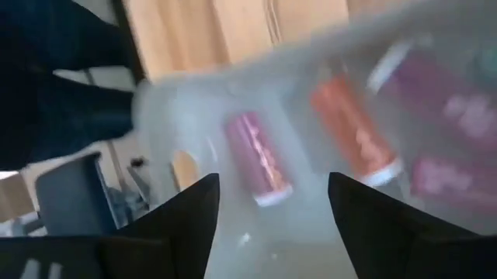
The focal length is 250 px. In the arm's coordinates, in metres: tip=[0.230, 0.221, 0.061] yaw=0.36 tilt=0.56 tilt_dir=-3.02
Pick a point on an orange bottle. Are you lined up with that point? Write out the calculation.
Orange bottle: at (366, 151)
Where the gripper would land: (324, 146)
Offset right in the image: about 0.026 m
Offset up in the image: about 0.001 m
Image right, in the arm's axes = (cos(yaw), sin(yaw)) = (cos(0.36), sin(0.36)) = (0.936, 0.352)
Image up, in the arm's axes = (-sin(yaw), cos(yaw)) = (-0.352, 0.936)
Move = offset right * image right + offset up * image up = 0.026 * (0.936, 0.352) + 0.001 * (-0.352, 0.936) = (0.024, 0.010) m
Target = tip + move = (0.230, 0.221) + (0.024, 0.010) = (0.254, 0.231) m
Length of the move = sqrt(0.024^2 + 0.010^2) = 0.026 m
Lined up (within 0.02 m)? 0.026 >= 0.02, so no
